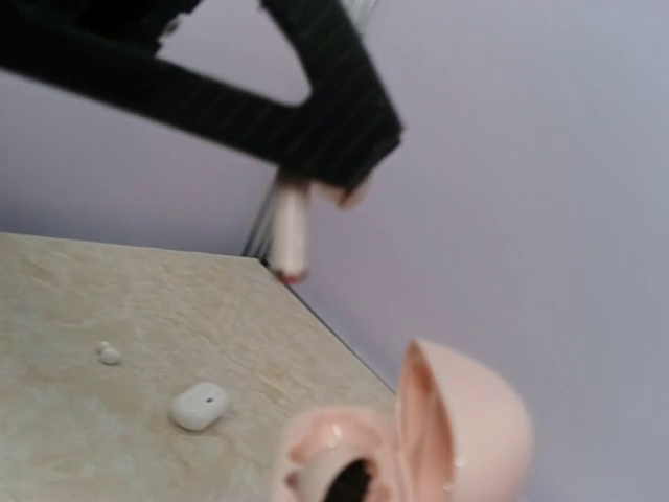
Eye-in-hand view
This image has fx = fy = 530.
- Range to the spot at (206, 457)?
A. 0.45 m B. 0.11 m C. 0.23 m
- A
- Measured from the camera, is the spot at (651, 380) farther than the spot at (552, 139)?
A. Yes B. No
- B
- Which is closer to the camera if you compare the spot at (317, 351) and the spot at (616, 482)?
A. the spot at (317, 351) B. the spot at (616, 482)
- B
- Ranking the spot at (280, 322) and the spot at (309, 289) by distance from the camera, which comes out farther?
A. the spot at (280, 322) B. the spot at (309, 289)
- B
